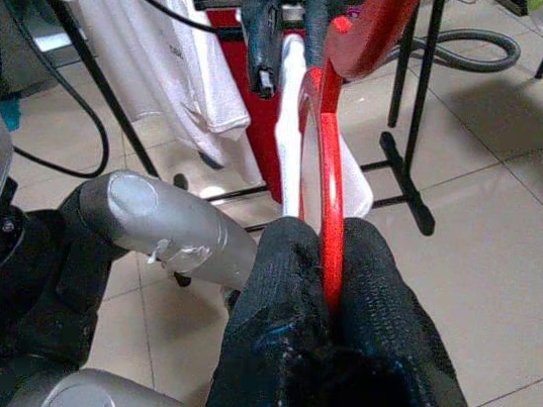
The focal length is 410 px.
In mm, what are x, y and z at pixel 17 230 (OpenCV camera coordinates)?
(-208, 22, 342)

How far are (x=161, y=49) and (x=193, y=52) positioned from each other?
0.490 feet

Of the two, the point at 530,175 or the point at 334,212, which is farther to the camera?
the point at 530,175

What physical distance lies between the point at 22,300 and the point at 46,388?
0.247 ft

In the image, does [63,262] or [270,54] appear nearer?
[270,54]

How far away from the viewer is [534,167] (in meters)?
1.145

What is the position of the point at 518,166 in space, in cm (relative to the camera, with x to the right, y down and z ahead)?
(72.4, -11.0, 115.8)

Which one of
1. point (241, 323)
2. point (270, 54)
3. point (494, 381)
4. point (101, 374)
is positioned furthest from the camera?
point (494, 381)

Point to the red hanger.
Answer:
(327, 164)

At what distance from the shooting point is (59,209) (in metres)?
0.446

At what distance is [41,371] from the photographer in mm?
353

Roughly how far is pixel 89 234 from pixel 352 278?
16.47 inches

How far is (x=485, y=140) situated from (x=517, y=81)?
328 mm

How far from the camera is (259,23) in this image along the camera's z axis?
16.5 centimetres

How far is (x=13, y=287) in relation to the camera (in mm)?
341

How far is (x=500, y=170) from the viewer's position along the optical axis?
116.1cm

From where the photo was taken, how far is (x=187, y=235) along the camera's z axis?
492 millimetres

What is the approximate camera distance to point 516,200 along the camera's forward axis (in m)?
1.089
